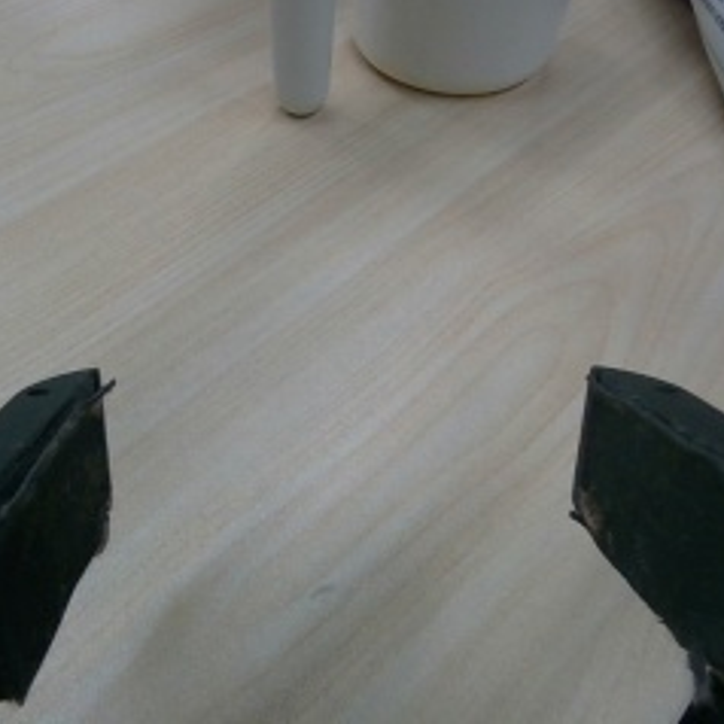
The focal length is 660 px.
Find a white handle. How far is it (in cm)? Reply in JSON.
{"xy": [302, 53], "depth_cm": 19.2}
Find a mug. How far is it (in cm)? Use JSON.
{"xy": [451, 31], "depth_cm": 20.0}
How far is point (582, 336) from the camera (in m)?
0.164
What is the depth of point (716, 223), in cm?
18.9
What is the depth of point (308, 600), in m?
0.126
